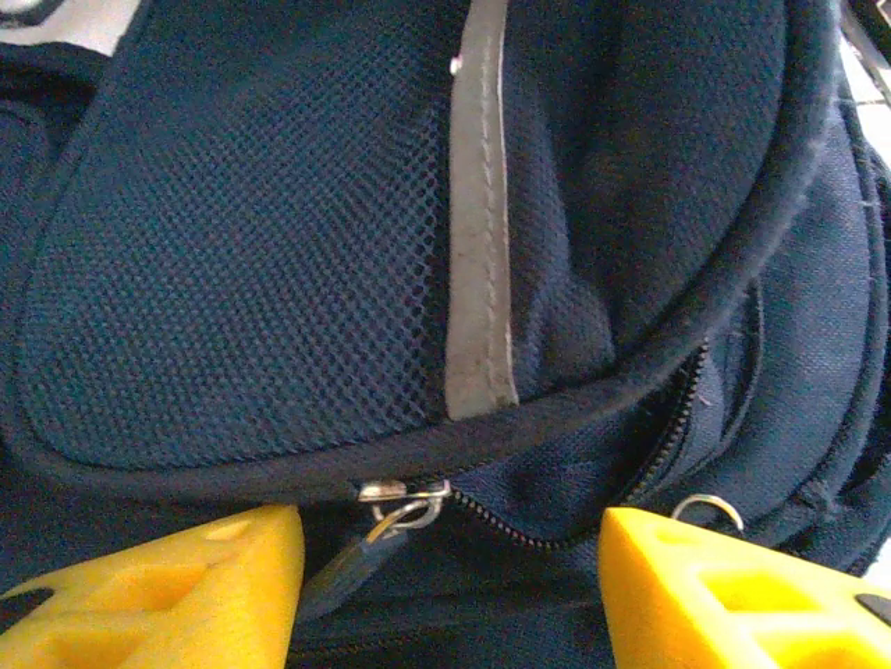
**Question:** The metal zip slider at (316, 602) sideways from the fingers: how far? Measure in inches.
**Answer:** 0.9 left

